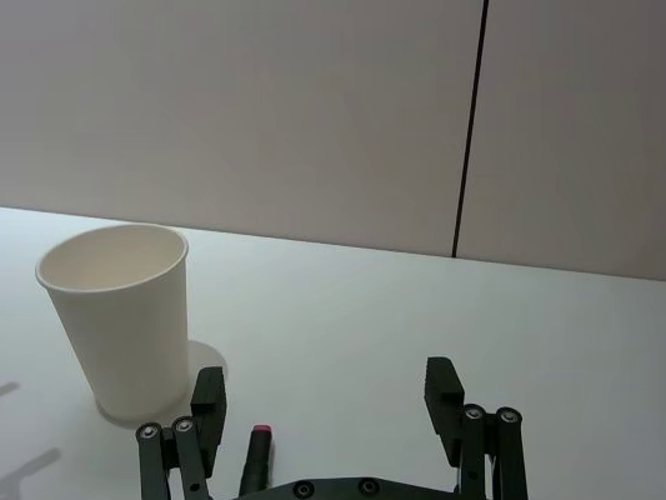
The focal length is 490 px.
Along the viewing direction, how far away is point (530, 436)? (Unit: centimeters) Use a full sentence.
The distance between the lens and point (530, 436) is 34.2 cm.
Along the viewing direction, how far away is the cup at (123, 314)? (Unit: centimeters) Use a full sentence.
The distance between the lens and the cup at (123, 314) is 27.5 cm.
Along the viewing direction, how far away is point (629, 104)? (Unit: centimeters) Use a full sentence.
The distance between the lens and point (629, 104) is 40.9 cm.
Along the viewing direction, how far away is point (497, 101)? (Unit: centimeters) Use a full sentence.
The distance between the lens and point (497, 101) is 43.3 cm.
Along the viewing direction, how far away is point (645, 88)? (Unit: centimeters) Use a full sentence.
The distance between the lens and point (645, 88) is 40.0 cm.
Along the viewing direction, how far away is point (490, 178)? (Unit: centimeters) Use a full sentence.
The distance between the lens and point (490, 178) is 47.1 cm.
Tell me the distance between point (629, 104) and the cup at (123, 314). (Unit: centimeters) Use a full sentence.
The distance from point (629, 104) to the cup at (123, 314) is 41.8 cm.
